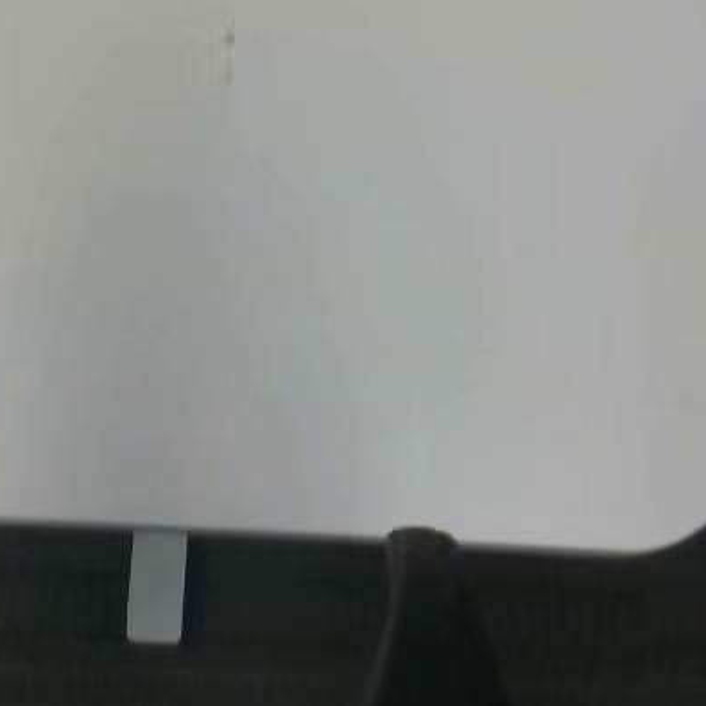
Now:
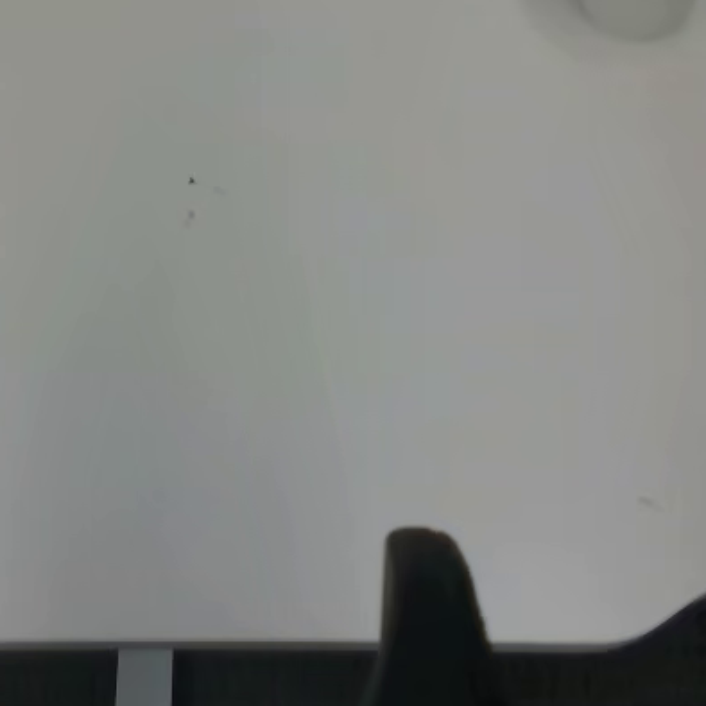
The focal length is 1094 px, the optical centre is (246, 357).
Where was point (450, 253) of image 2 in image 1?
[500, 135]
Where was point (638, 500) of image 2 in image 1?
[677, 408]
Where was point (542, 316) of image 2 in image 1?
[592, 208]
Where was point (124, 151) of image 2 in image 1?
[156, 7]
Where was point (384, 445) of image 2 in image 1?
[415, 338]
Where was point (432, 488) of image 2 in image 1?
[463, 385]
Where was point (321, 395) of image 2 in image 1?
[353, 283]
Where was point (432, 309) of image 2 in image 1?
[476, 195]
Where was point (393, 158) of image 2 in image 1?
[445, 26]
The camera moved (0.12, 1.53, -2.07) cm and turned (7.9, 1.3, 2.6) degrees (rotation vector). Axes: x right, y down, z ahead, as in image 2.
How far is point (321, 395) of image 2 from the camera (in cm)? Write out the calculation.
Match in image 1: (353, 283)
Lens distortion: small
Without the rotation = (353, 283) rotated by (-7.9, -1.3, -2.6) degrees = (328, 430)
Shift in y = 430 - 395 = 35 px
Pixels from centre = 430 - 357 = 73 px
Depth = (focal length · move down - pixels from centre · move ahead) / shift = (1094 · 1.53 - 73 · (-2.07)) / 35 = (1673.82 - (-151.11)) / 35 = 1824.93 / 35 = 52.1 cm
